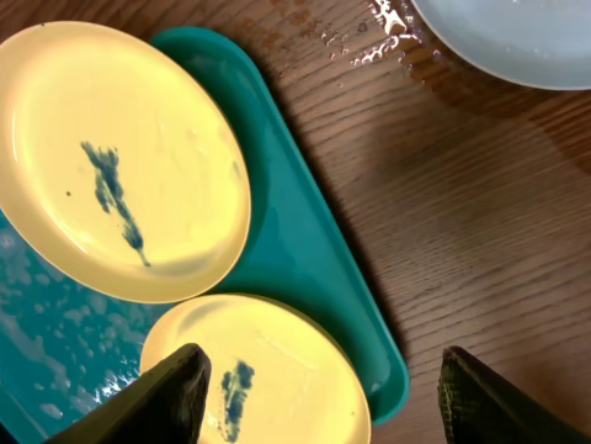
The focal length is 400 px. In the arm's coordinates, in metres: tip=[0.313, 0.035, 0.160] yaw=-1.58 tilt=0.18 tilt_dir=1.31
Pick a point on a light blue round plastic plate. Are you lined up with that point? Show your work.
Light blue round plastic plate: pixel (571, 36)
Spot straight below the gripper: (369, 177)
Offset right in the image ≈ 0.098 m
Offset up in the image ≈ 0.080 m
Image right, in the arm's axes = (cos(yaw), sin(yaw)) = (cos(-1.58), sin(-1.58)) = (-0.009, -1.000)
Image up, in the arm's axes = (-sin(yaw), cos(yaw)) = (1.000, -0.009)
Move = offset right × image right + offset up × image up = 0.098 × (-0.009, -1.000) + 0.080 × (1.000, -0.009) = (0.079, -0.099) m
Target = tip + move = (0.313, 0.035) + (0.079, -0.099) = (0.392, -0.064) m
Length of the move = √(0.079² + (-0.099)²) = 0.127 m
Lined up (within 0.02 m)? 0.127 ≥ 0.02, so no
